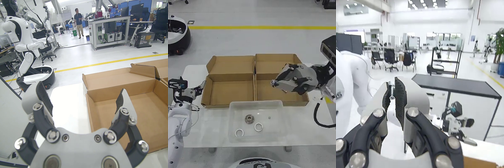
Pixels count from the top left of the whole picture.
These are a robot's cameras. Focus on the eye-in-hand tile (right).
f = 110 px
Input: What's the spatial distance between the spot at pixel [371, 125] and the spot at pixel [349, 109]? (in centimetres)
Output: Somewhere around 27.0 centimetres.
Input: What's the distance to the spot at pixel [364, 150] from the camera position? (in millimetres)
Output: Looks like 57 millimetres.
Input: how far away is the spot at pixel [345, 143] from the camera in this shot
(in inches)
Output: That's 2.5 inches.
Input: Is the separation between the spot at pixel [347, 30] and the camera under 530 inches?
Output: yep
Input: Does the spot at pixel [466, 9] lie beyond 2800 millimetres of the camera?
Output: yep
